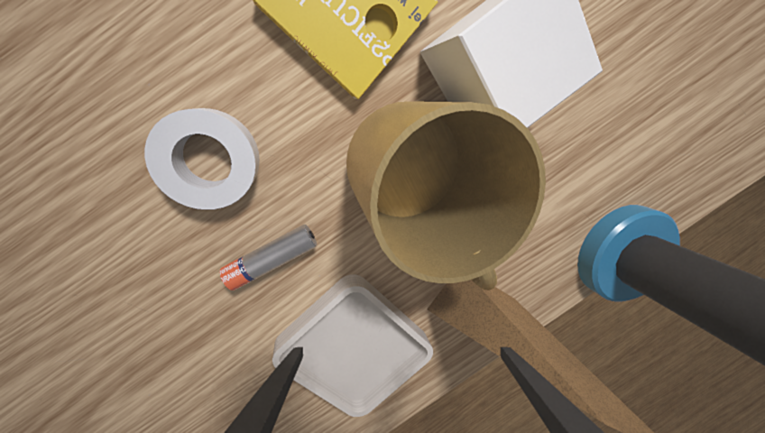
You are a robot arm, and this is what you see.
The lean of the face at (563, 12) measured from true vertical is 90 degrees.
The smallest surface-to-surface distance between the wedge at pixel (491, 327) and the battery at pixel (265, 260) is 11.5 cm.
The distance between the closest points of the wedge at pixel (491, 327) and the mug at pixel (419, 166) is 2.2 cm.
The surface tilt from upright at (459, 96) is 0 degrees.
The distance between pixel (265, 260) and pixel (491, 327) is 15.7 cm.
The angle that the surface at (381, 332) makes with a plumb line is 90 degrees.
